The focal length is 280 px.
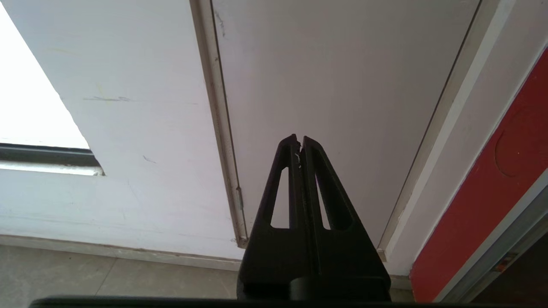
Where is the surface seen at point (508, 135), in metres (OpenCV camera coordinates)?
(0.487, -0.045, 0.574)

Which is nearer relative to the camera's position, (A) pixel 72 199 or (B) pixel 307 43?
(B) pixel 307 43

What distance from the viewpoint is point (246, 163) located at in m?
0.835

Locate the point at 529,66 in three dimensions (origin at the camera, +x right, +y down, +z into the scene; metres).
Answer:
(0.485, -0.172, 0.527)

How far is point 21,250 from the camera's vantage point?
4.167 feet

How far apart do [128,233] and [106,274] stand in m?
0.241

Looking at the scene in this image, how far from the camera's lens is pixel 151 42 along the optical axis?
59.1 centimetres

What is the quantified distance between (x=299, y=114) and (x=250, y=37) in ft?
0.708

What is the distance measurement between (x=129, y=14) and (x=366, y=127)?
0.581 meters

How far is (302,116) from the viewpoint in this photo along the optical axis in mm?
705

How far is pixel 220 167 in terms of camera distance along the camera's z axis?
31.89 inches

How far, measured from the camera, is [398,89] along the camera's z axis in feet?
2.053

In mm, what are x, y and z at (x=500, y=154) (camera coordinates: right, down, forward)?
(485, -6, 593)

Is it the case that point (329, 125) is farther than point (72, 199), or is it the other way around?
point (72, 199)

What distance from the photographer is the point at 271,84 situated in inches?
25.88

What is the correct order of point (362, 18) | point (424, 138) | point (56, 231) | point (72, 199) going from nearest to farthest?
point (362, 18) → point (424, 138) → point (72, 199) → point (56, 231)

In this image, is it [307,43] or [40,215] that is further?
[40,215]

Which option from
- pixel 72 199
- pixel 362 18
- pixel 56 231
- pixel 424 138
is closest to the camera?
pixel 362 18

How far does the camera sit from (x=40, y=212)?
110.2cm

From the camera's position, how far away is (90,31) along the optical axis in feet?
1.937

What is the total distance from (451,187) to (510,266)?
0.212 meters

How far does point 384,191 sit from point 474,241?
0.248 metres

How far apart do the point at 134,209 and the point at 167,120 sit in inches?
17.94
